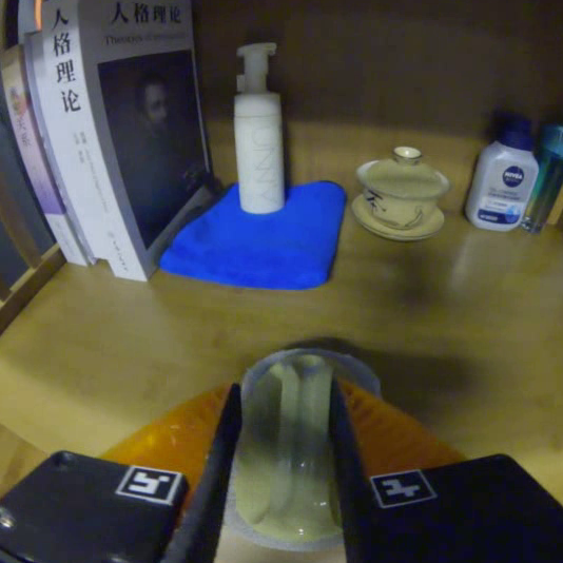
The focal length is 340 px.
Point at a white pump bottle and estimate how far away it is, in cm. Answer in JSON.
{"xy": [256, 101], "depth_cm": 26.0}
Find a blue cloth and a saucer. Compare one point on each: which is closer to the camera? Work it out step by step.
Blue cloth: pixel (237, 249), depth: about 25.8 cm
Saucer: pixel (434, 217), depth: about 29.4 cm
Comparison: 25.8 < 29.4
Closer: blue cloth
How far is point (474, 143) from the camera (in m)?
0.284
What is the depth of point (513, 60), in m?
0.214
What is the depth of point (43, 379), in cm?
16.7
